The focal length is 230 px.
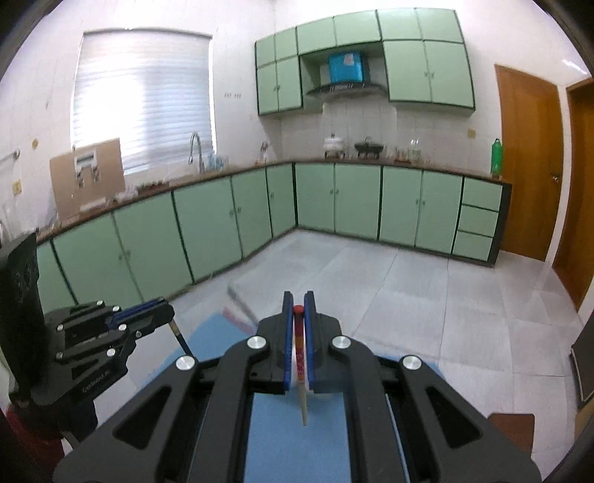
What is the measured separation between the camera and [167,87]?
1.437 m

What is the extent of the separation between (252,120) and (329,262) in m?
1.857

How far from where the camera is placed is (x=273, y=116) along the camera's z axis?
2.556 metres

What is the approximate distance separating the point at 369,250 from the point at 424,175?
0.844 m

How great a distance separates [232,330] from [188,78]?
7.369 ft

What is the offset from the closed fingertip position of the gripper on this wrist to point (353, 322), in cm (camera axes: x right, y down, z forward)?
(31.8, 41.5, 109.0)

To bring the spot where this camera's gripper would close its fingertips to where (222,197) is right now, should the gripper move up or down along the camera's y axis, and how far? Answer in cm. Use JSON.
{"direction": "up", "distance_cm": 37.5}

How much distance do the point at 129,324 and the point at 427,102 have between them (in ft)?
7.081

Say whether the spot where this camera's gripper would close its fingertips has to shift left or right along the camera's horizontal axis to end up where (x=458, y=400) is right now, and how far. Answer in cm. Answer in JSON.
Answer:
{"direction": "right", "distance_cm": 4.7}

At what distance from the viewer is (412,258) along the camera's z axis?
182.1cm

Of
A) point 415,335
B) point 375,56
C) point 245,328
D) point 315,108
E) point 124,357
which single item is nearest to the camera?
point 124,357

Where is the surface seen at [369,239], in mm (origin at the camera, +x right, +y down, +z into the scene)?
(699, -40, 2154)

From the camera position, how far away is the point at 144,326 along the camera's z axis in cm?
13.5

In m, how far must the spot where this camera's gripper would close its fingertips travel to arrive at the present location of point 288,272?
1.644

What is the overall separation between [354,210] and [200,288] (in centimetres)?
153.3

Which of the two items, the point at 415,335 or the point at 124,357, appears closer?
the point at 124,357

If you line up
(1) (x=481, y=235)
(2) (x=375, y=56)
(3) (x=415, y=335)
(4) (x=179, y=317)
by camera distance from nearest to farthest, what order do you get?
(3) (x=415, y=335) < (4) (x=179, y=317) < (1) (x=481, y=235) < (2) (x=375, y=56)

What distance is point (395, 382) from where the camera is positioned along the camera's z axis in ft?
0.204

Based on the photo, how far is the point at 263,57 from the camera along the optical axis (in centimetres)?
201.6

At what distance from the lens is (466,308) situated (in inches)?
45.15

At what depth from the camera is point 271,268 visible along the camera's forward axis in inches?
71.97

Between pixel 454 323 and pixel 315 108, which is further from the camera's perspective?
pixel 315 108

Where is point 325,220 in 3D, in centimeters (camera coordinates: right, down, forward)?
(28.8, -23.9, 235.7)

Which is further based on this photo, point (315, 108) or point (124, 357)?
point (315, 108)

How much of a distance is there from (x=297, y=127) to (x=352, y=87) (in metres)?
1.088

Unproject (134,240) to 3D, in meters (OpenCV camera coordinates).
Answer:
(-0.997, -0.018, 1.133)

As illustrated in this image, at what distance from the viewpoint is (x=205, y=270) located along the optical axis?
163.2cm
